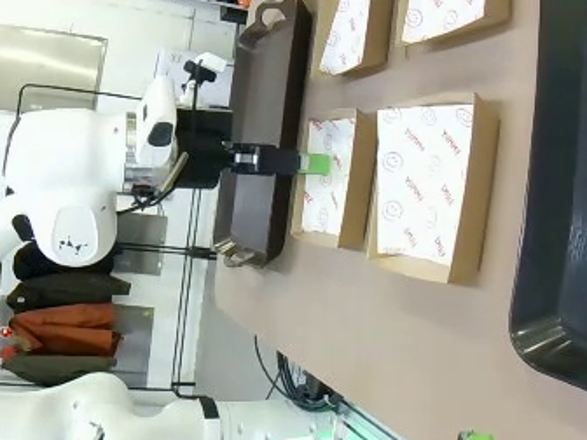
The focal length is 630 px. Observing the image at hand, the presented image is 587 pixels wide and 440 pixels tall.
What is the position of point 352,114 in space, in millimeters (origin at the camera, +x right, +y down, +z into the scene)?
(61, -111, 657)

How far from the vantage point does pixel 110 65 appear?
4.164 meters

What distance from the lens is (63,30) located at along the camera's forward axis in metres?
4.045

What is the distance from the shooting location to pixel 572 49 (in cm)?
38.5

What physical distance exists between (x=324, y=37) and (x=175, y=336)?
151.43 inches

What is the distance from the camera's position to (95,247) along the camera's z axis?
0.657m

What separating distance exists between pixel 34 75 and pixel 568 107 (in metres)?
4.180

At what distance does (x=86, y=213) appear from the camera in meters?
0.641

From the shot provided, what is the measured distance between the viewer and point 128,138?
63.0 cm

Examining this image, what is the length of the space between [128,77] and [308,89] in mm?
3654

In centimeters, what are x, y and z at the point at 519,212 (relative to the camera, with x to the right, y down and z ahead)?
(16.2, -0.8, 43.6)

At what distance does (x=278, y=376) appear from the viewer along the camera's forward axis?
105.5cm

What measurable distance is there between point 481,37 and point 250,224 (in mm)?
537

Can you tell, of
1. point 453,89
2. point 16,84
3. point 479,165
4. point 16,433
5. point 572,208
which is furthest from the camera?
point 16,84

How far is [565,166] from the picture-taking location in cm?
38.4

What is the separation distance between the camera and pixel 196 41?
4.371 metres

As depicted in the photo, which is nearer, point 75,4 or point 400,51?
point 400,51

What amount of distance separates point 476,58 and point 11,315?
3939 mm

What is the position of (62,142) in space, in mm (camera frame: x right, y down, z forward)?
(-236, -83, 618)

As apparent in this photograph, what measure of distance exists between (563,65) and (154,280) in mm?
4136

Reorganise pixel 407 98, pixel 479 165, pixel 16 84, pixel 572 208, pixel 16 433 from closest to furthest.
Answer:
1. pixel 572 208
2. pixel 479 165
3. pixel 407 98
4. pixel 16 433
5. pixel 16 84

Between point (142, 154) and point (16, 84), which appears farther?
point (16, 84)

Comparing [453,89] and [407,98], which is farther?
[407,98]
